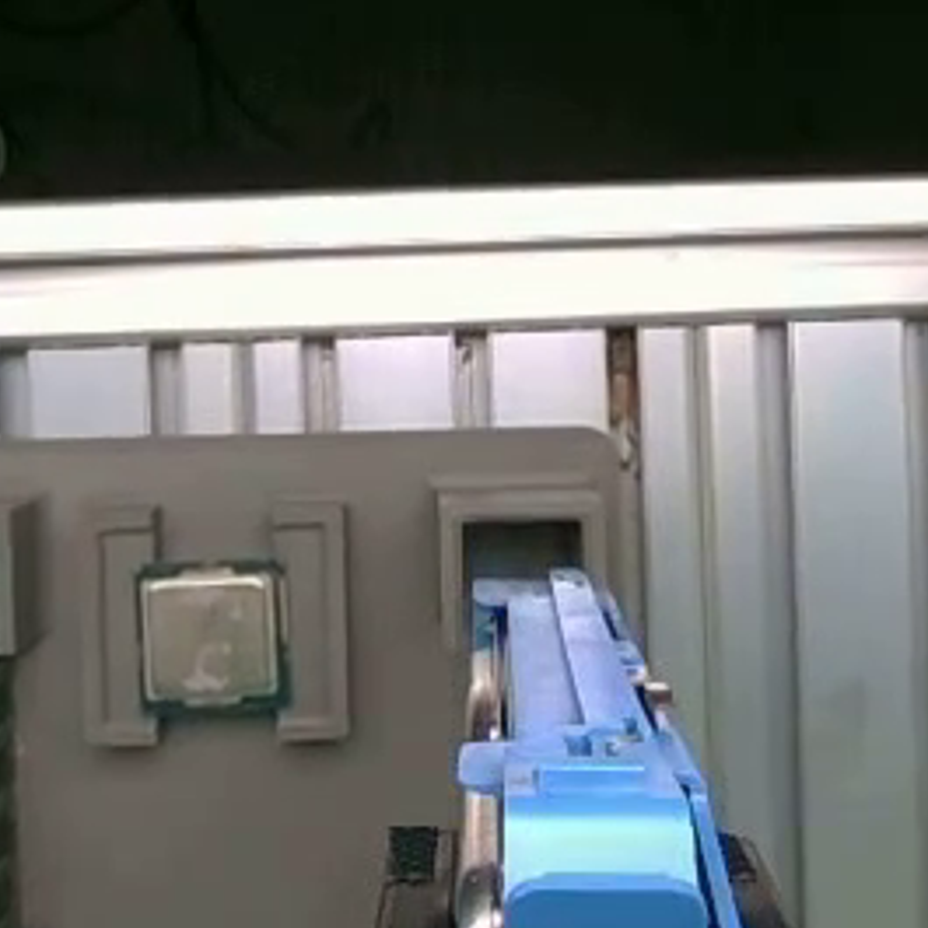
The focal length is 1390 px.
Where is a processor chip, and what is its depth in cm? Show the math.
Pixel: (215, 642)
Edge pixels: (136, 642), (280, 633)
Size in the image = √((280 − 136)² + (642 − 633)²) = 144 px
True size ≈ 3.5 cm
Depth = focal length × true size / size in the image = 1390 × 3.5 / 144 = 33.8 cm
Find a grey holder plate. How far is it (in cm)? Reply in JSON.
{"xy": [89, 887], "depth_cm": 35.3}
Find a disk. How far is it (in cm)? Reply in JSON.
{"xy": [593, 828], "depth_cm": 12.8}
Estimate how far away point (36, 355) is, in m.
0.360
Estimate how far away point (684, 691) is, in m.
0.362
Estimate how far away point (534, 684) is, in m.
0.184
